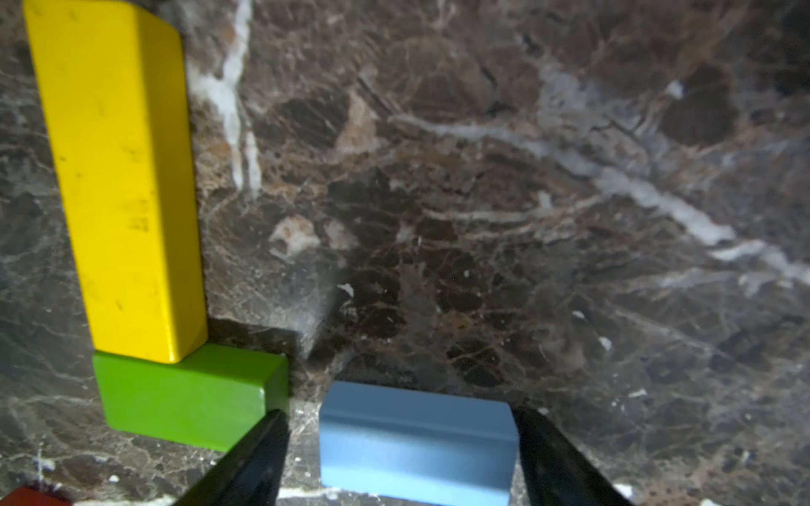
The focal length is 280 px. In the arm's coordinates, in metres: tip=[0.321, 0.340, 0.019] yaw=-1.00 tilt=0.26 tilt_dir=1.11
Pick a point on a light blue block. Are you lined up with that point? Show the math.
Light blue block: pixel (416, 443)
Spot straight below the gripper: (402, 420)
Error right in the picture ~ 0.006 m
Error up in the picture ~ 0.007 m (measured in the arm's xy plane; from this camera angle, the point appears below the landing spot)
Picture right, in the arm's axes = (cos(yaw), sin(yaw)) = (cos(-1.00), sin(-1.00)) = (0.540, -0.841)
Picture up, in the arm's axes = (-sin(yaw), cos(yaw)) = (0.841, 0.540)
Move = error right * picture right + error up * picture up = 0.006 * (0.540, -0.841) + 0.007 * (0.841, 0.540) = (0.009, -0.001) m
New position = tip + move = (0.321, 0.340) + (0.009, -0.001) = (0.330, 0.339) m
Length of the move = sqrt(0.009**2 + (-0.001)**2) = 0.009 m
Lined up (within 0.02 m)? 0.009 < 0.02, so yes
